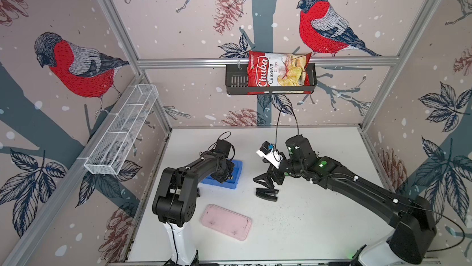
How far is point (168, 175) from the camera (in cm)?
54.3
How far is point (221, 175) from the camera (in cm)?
89.3
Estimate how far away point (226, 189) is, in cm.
97.4
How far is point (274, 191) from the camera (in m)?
0.94
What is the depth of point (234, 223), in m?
0.85
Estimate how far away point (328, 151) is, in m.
1.11
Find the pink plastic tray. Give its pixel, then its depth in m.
(215, 217), 0.874 m
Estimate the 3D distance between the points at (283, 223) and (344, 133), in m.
0.67
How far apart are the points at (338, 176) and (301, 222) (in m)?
0.42
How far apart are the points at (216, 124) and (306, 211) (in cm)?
72.1
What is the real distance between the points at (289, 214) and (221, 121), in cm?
67.4
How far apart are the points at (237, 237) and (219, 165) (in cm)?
31.0
